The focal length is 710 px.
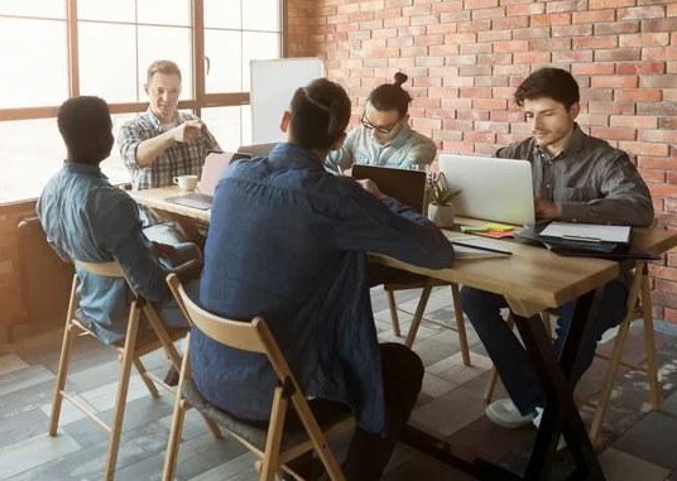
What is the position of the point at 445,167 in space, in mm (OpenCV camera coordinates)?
(396, -272, 2625)

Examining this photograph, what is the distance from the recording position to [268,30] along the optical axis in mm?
5453

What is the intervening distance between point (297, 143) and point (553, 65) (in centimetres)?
287

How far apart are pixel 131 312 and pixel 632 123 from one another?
2926mm

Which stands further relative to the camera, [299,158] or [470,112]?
[470,112]

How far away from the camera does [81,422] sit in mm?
2853

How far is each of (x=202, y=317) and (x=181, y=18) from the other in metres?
3.58

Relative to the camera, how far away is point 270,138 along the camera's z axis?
16.2 feet

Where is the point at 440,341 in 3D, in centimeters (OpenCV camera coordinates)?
(53, 53, 371)

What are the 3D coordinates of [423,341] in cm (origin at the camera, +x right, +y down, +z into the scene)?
(45, 53, 371)

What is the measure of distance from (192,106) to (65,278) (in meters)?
1.58

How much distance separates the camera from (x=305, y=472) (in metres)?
2.29

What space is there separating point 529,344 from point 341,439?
942 millimetres

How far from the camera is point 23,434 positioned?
2.75 m

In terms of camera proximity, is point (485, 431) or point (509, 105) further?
point (509, 105)

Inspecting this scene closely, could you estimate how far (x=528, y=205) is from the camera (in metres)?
2.47

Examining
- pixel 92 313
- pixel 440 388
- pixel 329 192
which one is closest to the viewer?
pixel 329 192

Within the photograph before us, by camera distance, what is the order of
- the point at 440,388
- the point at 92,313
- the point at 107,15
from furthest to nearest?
the point at 107,15
the point at 440,388
the point at 92,313

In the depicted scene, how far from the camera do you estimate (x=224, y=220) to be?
1.82m

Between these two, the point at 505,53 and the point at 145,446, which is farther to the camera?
the point at 505,53

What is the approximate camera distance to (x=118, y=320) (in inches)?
98.4

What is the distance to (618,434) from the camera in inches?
107

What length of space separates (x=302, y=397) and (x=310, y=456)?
2.07ft
